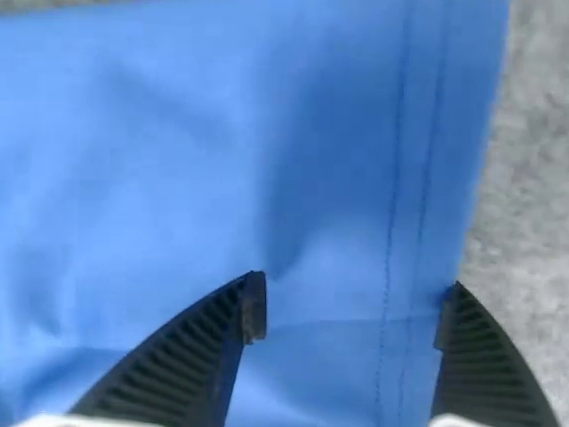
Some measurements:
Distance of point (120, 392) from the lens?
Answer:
8.5 centimeters
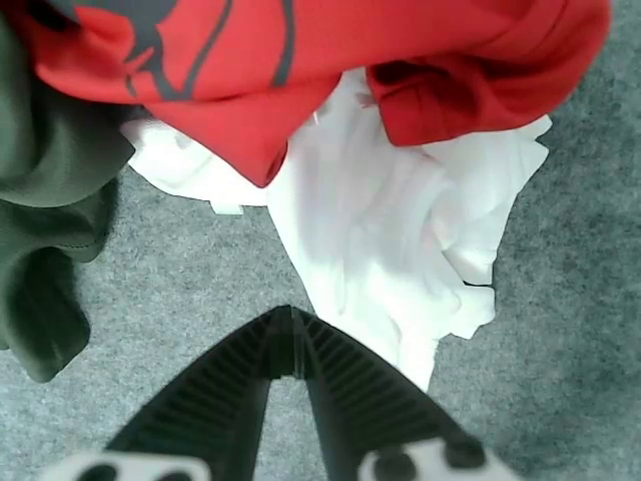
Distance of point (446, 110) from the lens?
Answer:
11.9 centimeters
